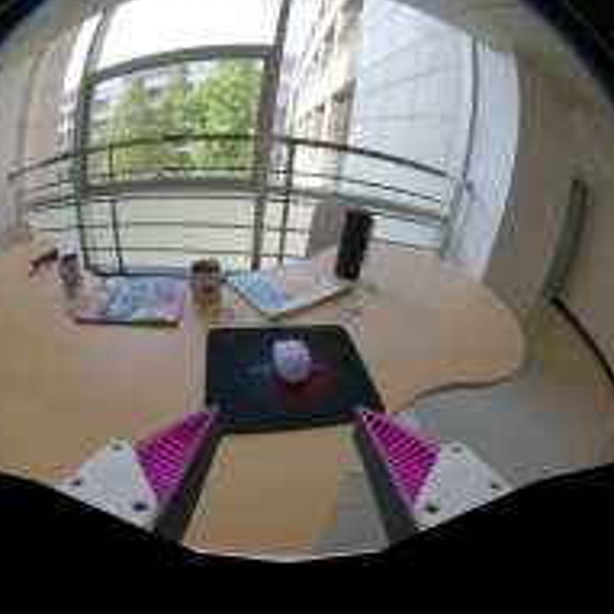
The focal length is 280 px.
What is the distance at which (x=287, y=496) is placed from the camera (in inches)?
12.05

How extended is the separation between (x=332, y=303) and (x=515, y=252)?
1736mm

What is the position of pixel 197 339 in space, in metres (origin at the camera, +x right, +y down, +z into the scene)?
(-0.216, 0.064, 0.529)

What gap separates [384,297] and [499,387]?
62.71 inches

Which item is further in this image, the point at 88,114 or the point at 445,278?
the point at 88,114

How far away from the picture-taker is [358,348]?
1.905 ft

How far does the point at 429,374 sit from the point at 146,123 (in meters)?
2.15

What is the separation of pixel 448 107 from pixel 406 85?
0.59 metres

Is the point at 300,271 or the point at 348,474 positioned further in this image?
the point at 300,271

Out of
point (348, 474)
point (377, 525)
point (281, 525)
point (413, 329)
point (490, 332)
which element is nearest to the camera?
point (281, 525)

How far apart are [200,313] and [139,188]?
1671 mm

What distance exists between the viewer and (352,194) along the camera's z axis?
76.72 inches

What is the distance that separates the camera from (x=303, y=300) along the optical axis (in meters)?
0.68

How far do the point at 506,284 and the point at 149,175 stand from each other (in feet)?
8.94

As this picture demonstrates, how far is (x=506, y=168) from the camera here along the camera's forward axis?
1.35m

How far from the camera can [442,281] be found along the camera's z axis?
0.97 metres

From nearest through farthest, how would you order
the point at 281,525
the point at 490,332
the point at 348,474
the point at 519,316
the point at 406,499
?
the point at 406,499
the point at 281,525
the point at 348,474
the point at 490,332
the point at 519,316

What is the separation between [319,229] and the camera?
147.5 centimetres

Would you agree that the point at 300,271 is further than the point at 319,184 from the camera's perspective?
No

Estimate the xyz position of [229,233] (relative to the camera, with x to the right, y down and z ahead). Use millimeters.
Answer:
(-550, -535, 1928)

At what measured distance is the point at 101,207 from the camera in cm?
164.8

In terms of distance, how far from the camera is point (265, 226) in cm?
191.2

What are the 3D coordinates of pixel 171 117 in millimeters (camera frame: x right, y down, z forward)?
(-888, -1299, 1415)
